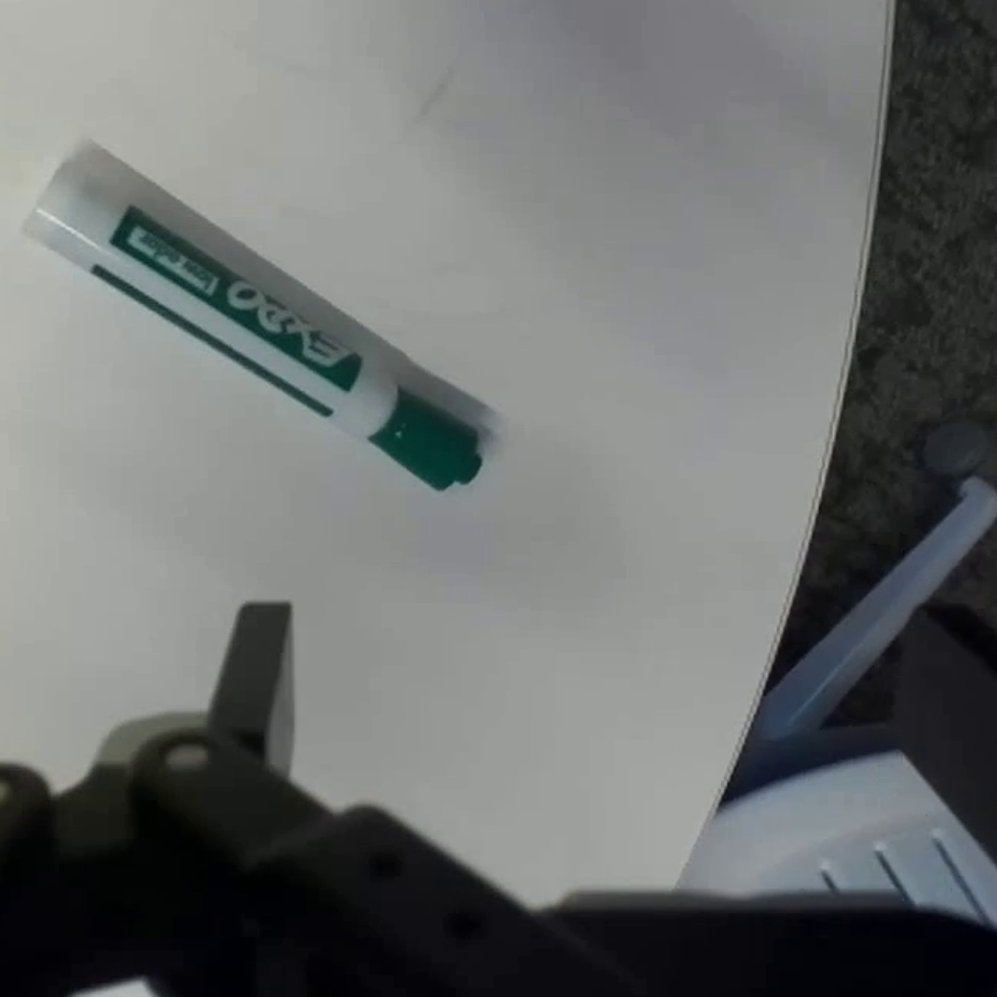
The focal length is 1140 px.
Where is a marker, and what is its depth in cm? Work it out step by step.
Location: (253, 318)
Edges: (50, 180), (480, 468)
Span in the image = sqrt((480 - 50)**2 + (468 - 180)**2) = 518 px
Actual span ~ 11.9 cm
Distance from the camera = focal length * actual span / span in the image = 1140 * 11.9 / 518 = 26.2 cm
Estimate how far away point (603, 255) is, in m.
0.275
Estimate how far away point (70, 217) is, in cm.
24.3
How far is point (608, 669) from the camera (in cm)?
32.6
